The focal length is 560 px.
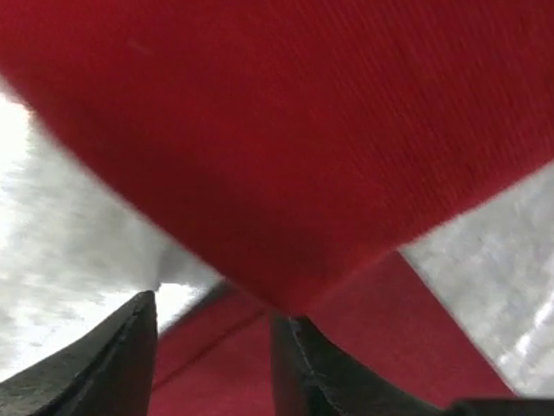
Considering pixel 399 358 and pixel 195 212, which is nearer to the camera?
pixel 195 212

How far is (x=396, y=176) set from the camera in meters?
0.067

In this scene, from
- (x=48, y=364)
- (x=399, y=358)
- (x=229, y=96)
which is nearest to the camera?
(x=229, y=96)

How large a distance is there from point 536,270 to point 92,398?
14.1 centimetres

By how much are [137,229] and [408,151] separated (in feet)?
0.322

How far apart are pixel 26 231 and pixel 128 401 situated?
0.061 m

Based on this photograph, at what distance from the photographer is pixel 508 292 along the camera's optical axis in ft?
0.570

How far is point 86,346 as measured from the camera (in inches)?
3.98

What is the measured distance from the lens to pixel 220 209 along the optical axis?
2.62 inches

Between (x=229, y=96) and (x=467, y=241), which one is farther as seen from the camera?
(x=467, y=241)

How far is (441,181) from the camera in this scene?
2.67 inches

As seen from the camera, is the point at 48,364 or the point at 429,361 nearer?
the point at 48,364

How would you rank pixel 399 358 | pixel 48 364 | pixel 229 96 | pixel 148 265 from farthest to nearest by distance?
pixel 399 358
pixel 148 265
pixel 48 364
pixel 229 96

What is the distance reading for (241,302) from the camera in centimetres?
16.0

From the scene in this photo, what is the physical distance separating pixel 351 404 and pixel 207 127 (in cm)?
4.3

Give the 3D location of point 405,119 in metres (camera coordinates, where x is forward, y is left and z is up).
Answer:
(0.063, -0.014, 0.010)

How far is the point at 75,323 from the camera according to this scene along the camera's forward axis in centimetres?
15.4

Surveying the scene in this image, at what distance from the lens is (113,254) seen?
0.487 feet

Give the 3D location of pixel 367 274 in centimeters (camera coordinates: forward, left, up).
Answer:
(16.3, -2.6, -1.9)

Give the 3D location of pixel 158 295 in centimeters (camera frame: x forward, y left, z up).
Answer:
(15.5, 3.4, -2.5)

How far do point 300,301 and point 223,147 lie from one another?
3.0 centimetres

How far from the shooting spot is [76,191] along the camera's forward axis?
0.141 meters

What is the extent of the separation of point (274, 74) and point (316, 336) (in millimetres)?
66
